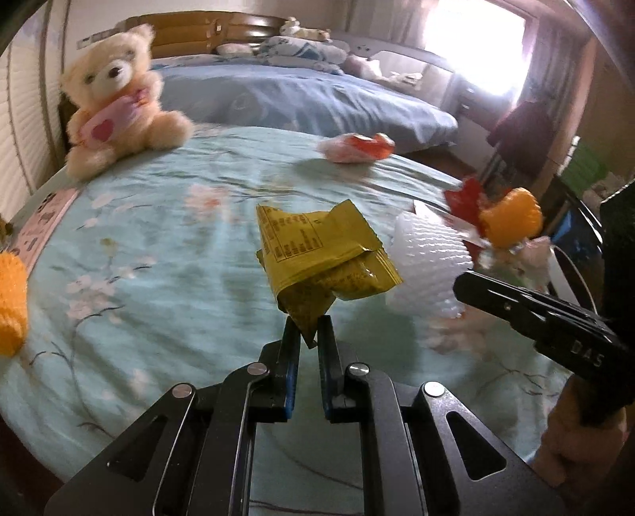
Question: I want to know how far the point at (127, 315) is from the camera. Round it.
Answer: Approx. 0.13 m

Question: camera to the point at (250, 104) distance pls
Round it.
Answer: Approx. 0.40 m

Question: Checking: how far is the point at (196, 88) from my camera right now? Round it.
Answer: Approx. 0.45 m

